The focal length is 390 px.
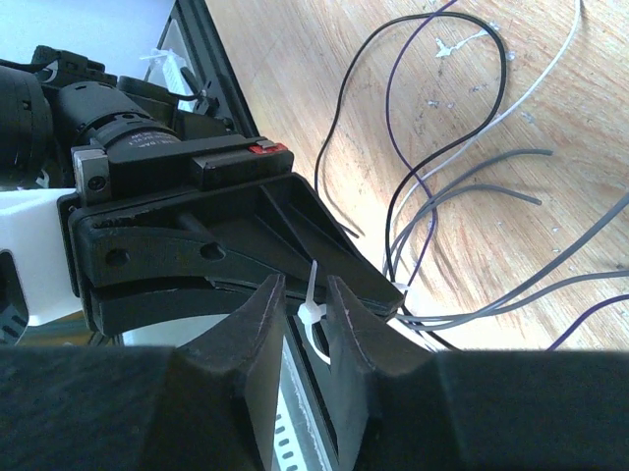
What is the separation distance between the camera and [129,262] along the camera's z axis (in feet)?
0.46

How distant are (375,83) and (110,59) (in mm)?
532

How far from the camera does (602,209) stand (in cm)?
18.6

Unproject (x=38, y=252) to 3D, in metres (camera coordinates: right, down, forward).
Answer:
(-0.104, 0.006, 0.142)

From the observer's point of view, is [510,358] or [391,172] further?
[391,172]

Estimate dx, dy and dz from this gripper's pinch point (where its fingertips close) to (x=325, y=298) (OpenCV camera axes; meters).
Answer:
(0.009, 0.007, 0.007)

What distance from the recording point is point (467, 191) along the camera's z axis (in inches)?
9.33

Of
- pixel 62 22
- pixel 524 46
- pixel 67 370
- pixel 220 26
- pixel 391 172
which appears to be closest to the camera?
pixel 67 370

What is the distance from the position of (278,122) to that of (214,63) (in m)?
0.17

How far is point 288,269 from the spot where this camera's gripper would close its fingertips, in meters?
0.01

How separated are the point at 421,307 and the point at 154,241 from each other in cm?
18.2

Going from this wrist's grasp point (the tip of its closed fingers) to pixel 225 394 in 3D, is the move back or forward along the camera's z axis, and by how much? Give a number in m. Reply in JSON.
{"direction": "back", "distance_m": 0.089}

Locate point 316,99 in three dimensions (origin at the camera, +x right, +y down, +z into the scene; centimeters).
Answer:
(0.0, -12.3, 34.3)

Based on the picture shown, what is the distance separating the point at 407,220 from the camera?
269 millimetres

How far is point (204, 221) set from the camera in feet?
0.54

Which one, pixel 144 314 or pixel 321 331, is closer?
pixel 144 314

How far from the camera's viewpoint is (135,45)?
0.62 m

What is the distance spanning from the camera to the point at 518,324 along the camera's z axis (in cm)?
21.3

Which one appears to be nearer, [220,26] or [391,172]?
[391,172]

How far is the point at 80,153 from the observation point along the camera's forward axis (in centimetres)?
13.1

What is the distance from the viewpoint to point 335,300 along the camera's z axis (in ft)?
0.38

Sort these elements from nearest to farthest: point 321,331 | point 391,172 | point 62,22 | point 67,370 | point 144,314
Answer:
point 67,370, point 144,314, point 391,172, point 321,331, point 62,22

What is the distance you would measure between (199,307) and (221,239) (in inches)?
1.22

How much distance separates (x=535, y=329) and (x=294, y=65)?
30.3 cm

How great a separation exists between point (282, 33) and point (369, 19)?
0.12m

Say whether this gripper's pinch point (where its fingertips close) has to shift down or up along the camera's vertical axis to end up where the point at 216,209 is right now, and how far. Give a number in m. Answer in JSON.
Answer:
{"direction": "up", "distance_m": 0.030}

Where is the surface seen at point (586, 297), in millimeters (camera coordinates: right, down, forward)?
(134, 30, 190)
